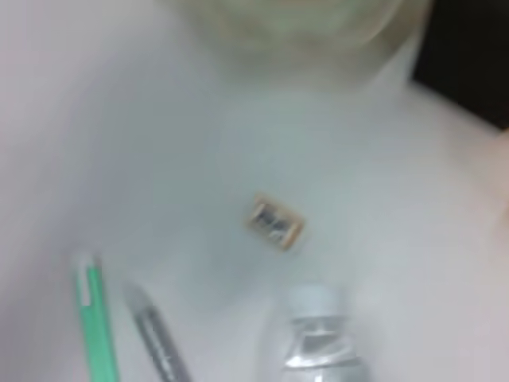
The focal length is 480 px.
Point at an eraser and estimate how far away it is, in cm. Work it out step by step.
Pixel: (275, 221)
Endpoints: (252, 211), (298, 236)
Size in pixels = √((298 − 252)² + (236 − 211)²) = 52 px
Physical size ≈ 3.6 cm
Depth = focal length × physical size ÷ size in pixels = 480 × 3.6 ÷ 52 = 33.2 cm
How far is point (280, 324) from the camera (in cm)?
30.2
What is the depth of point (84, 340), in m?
0.32
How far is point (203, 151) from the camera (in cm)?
34.9
